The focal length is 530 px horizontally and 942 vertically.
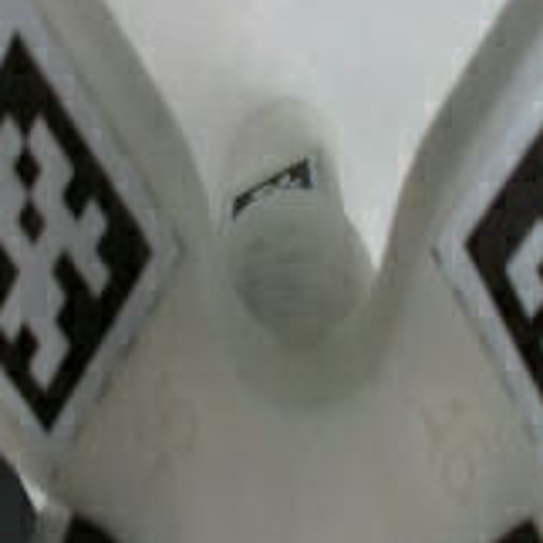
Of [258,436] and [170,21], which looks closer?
[258,436]

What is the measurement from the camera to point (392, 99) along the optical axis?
164mm

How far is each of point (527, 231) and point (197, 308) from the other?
3.7cm

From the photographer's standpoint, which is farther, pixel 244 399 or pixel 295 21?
pixel 295 21

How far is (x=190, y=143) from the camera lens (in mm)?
168

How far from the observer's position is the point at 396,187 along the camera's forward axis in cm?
17.0

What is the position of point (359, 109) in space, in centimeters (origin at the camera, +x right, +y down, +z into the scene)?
(2.7, -2.8, 16.5)

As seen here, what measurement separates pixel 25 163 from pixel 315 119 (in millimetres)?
111

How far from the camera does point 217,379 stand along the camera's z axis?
0.209 feet

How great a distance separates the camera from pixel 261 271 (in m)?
0.097

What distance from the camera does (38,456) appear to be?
0.065 metres

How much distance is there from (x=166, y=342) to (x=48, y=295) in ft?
0.044

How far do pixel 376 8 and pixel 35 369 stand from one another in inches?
4.84

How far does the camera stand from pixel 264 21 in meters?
0.160

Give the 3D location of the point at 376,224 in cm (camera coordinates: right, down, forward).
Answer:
(3.4, -0.9, 17.3)

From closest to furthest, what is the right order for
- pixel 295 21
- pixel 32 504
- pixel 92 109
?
pixel 92 109, pixel 295 21, pixel 32 504

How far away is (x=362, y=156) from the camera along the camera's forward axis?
0.168 m

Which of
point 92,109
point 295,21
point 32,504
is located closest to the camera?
point 92,109

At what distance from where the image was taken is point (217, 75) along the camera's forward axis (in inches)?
6.44

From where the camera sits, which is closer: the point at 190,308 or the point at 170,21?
the point at 190,308

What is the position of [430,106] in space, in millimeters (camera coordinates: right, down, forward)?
(49, -29, 164)
